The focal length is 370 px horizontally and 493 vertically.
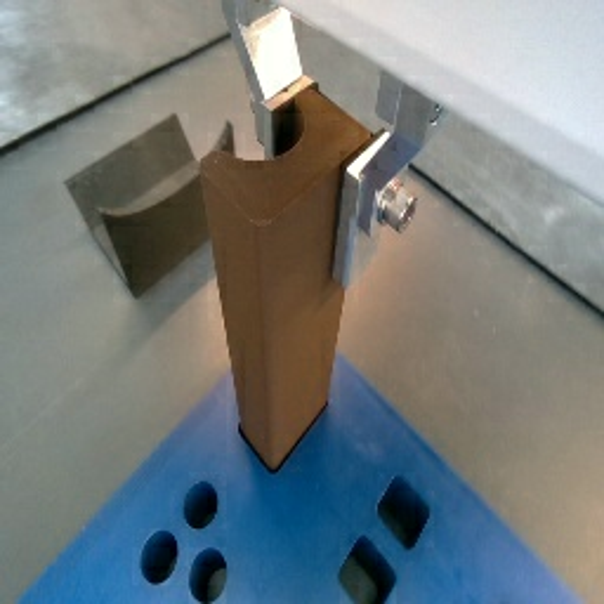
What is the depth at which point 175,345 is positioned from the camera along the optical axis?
29.8 centimetres

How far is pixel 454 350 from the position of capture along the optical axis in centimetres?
30.1

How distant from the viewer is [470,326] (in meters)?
0.311

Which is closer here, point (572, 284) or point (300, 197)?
point (300, 197)

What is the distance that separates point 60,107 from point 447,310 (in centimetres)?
45.2

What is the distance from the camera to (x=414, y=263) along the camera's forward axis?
34.3 centimetres

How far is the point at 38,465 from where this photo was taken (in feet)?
0.827

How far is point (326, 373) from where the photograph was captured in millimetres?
197

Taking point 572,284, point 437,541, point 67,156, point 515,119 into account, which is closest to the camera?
point 515,119

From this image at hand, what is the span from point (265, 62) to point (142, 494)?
17.3 centimetres

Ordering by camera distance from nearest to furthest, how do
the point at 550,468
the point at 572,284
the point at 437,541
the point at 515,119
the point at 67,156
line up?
1. the point at 515,119
2. the point at 437,541
3. the point at 550,468
4. the point at 572,284
5. the point at 67,156

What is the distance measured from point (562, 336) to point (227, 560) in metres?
0.298

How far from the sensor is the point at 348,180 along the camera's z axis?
0.116 meters

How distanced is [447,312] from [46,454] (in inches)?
12.59

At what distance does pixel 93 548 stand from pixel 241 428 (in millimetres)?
86

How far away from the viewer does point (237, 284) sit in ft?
0.422

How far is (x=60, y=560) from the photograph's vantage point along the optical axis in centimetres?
18.3

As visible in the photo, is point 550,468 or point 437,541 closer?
point 437,541

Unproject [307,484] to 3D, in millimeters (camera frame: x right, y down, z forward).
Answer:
(7, 74, 203)

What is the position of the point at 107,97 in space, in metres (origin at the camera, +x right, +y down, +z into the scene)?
(-0.233, -0.193, 0.456)

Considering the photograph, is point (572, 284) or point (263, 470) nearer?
point (263, 470)

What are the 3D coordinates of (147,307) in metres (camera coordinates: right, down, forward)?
(-0.126, 0.002, 0.314)

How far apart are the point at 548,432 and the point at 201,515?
249mm
